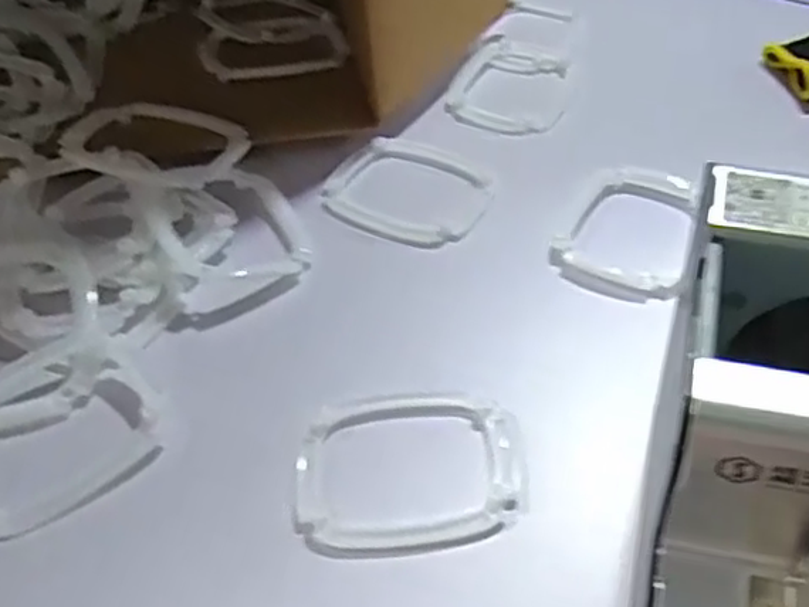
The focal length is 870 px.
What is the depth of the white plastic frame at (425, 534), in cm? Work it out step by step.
Edge pixels: (296, 474), (526, 475)
Physical size ≈ 10.7 cm
Size in the image = √((526 - 296)² + (475 - 474)²) = 230 px
Distance = focal length × physical size / size in the image = 870 × 10.7 / 230 = 40.5 cm
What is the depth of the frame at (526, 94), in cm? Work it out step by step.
Edge pixels: (453, 77), (561, 114)
Physical size ≈ 8.2 cm
Size in the image = √((561 - 453)² + (114 - 77)²) = 114 px
Distance = focal length × physical size / size in the image = 870 × 8.2 / 114 = 62.6 cm
